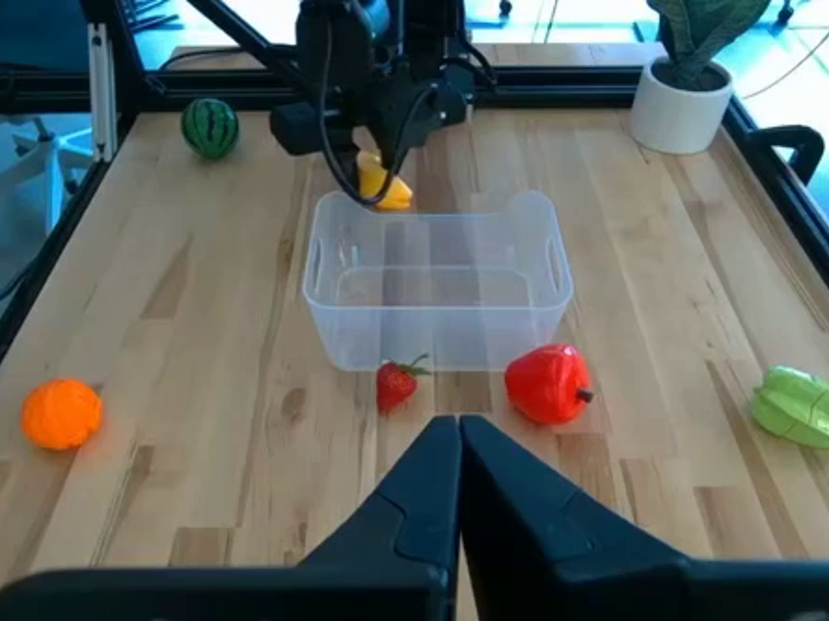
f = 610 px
Prompt: What's the grasp width for the striped watermelon?
A. 59 mm B. 122 mm
Response: A

Prompt: What is the distance between the striped watermelon at (205, 120) and the light green fruit at (801, 409), measured point to point?
A. 168 mm B. 259 mm C. 615 mm D. 399 mm
Response: C

Prompt: How far away does the light green fruit at (801, 409) sit from the point where this was shot?
A. 809 mm B. 438 mm
Response: B

